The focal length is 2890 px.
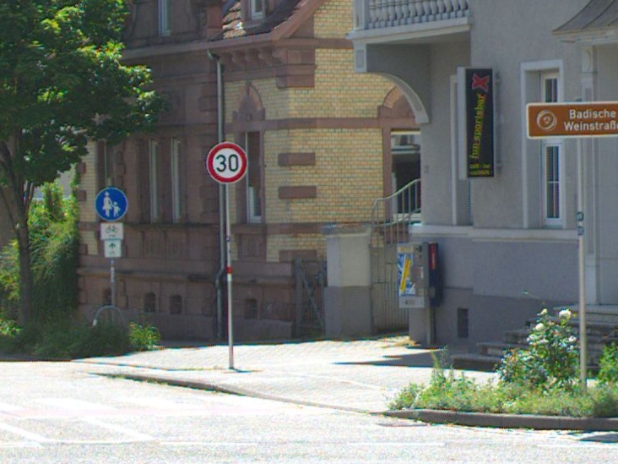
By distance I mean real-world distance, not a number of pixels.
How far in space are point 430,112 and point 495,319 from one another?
11235 millimetres

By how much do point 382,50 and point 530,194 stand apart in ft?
17.6

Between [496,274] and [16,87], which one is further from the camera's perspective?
[16,87]

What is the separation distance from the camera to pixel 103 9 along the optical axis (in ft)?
180

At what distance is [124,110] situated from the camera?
56032 millimetres

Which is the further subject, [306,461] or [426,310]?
[426,310]

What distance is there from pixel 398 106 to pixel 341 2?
7.21 feet

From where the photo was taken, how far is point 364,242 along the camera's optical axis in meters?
49.5

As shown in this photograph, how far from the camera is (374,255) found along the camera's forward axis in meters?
49.5

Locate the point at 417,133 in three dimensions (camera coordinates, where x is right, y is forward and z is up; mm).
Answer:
(2000, 53157, 1784)

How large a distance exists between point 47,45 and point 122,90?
6.43ft

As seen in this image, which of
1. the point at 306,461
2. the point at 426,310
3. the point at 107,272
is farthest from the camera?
the point at 107,272

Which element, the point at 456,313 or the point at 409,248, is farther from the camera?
the point at 409,248

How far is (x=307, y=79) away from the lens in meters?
52.5

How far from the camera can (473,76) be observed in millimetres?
45687

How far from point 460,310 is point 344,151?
7220 millimetres

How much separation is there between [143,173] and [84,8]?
18.7 ft

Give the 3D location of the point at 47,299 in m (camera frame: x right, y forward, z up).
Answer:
(-5.12, 56.82, -1.31)

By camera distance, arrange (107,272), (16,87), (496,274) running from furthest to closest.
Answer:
(107,272) → (16,87) → (496,274)

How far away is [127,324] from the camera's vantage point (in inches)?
2039

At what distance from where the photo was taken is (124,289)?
6151 centimetres

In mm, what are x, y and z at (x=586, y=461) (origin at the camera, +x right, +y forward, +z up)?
(2080, 21640, -1707)

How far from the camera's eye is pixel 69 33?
178 ft
